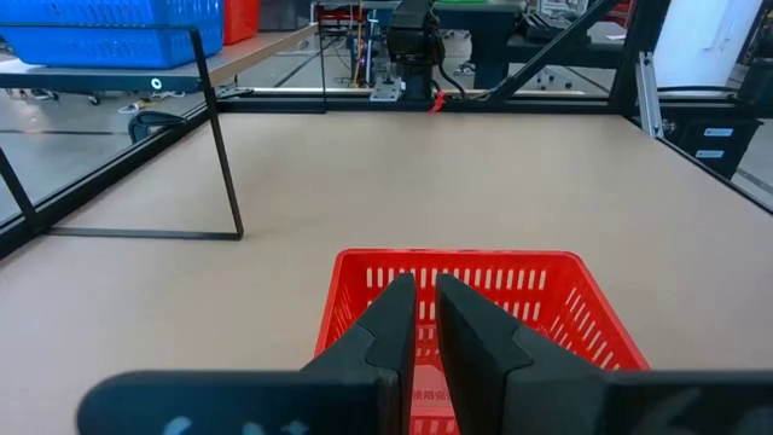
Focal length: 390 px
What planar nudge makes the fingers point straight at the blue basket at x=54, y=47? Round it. 31 cm to the left; 8 cm up.
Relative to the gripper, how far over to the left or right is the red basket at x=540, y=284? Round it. 9 cm to the right.
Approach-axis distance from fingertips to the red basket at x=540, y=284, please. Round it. 13 cm.
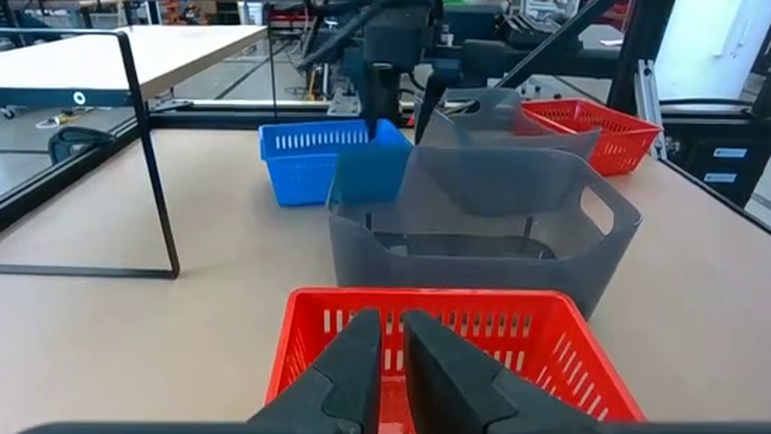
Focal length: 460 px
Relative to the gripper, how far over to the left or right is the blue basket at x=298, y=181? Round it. 7 cm to the left.
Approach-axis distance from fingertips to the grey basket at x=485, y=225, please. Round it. 31 cm.
